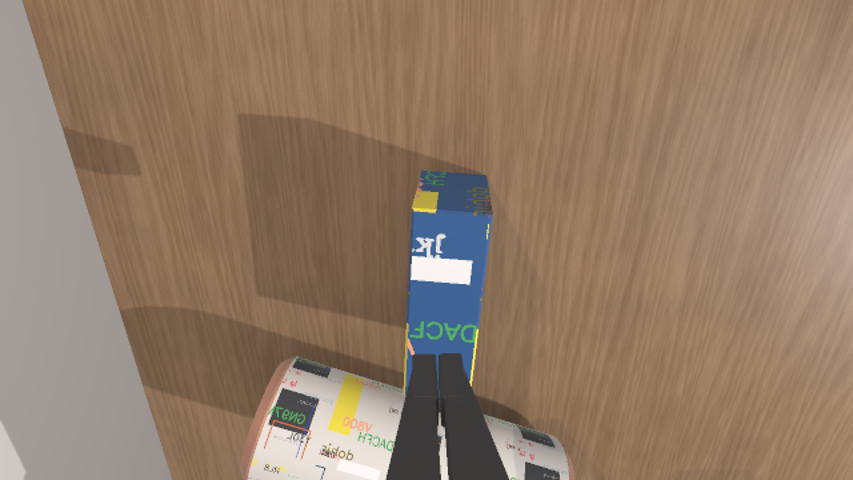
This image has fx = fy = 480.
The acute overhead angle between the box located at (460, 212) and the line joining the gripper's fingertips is 86 deg.
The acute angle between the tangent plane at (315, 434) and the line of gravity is 45 deg.
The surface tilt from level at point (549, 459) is 83 deg.
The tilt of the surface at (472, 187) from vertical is 0 deg.
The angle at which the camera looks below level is 65 deg.
